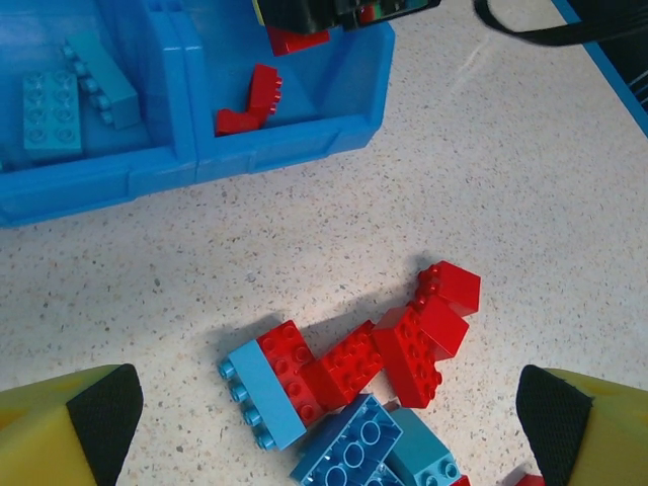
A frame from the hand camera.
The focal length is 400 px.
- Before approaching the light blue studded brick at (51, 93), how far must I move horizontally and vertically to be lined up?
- left: 0.193 m, up: 0.042 m
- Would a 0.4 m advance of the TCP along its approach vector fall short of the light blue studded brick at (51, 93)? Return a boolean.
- false
